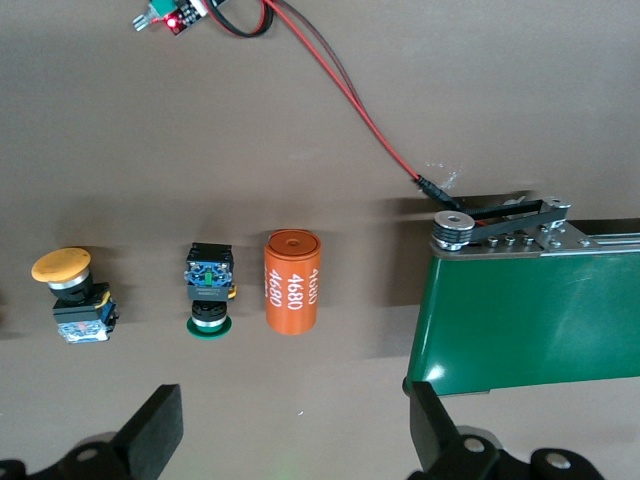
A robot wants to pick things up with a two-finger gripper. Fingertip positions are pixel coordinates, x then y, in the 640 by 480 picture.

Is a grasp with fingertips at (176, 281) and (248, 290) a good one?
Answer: Yes

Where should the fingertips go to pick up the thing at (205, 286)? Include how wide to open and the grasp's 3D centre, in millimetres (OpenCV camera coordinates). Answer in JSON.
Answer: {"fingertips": [[177, 283], [248, 286]], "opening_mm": 60, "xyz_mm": [-95, 35, 336]}

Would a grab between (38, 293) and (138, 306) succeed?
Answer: Yes

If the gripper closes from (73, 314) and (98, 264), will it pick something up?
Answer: No

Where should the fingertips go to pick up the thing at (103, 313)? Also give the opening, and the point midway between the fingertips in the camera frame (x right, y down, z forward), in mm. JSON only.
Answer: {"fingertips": [[47, 293], [123, 287]], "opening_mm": 60, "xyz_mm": [-199, 39, 323]}

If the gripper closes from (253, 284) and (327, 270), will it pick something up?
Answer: Yes

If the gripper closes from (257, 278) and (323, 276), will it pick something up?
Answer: Yes

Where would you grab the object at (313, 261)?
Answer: [[252, 277], [328, 275]]

